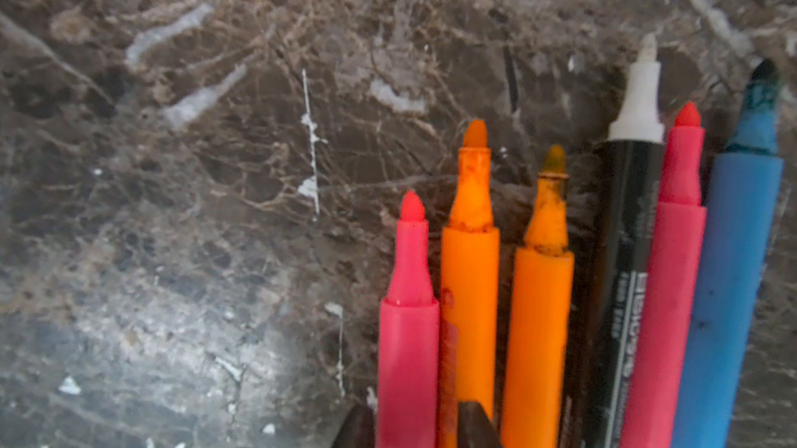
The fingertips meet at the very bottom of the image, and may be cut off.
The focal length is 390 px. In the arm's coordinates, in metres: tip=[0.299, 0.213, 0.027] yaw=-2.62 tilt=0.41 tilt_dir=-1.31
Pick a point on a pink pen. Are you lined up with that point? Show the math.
Pink pen: at (405, 340)
Spot straight below the gripper: (416, 426)
Error right in the image ≈ -0.002 m
Error up in the image ≈ 0.020 m
Image right, in the arm's axes = (cos(yaw), sin(yaw)) = (cos(-2.62), sin(-2.62)) = (-0.867, -0.498)
Image up, in the arm's axes = (-sin(yaw), cos(yaw)) = (0.498, -0.867)
Move = error right × image right + error up × image up = -0.002 × (-0.867, -0.498) + 0.020 × (0.498, -0.867) = (0.012, -0.016) m
Goal = tip + move = (0.299, 0.213) + (0.012, -0.016) = (0.311, 0.197) m
Distance to move = √(0.012² + (-0.016)²) = 0.02000 m
Lined up (within 0.02 m)? 0.02000 ≥ 0.02, so no
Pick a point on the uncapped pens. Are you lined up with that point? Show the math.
Uncapped pens: at (613, 310)
Spot straight below the gripper: (416, 426)
Error right in the image ≈ 0.052 m
Error up in the image ≈ 0.024 m
Image right, in the arm's axes = (cos(yaw), sin(yaw)) = (cos(-2.62), sin(-2.62)) = (-0.867, -0.498)
Image up, in the arm's axes = (-sin(yaw), cos(yaw)) = (0.498, -0.867)
Move = error right × image right + error up × image up = 0.052 × (-0.867, -0.498) + 0.024 × (0.498, -0.867) = (-0.033, -0.047) m
Goal = tip + move = (0.299, 0.213) + (-0.033, -0.047) = (0.266, 0.166) m
Distance to move = √((-0.033)² + (-0.047)²) = 0.057 m
Lined up (within 0.02 m)? 0.057 ≥ 0.02, so no
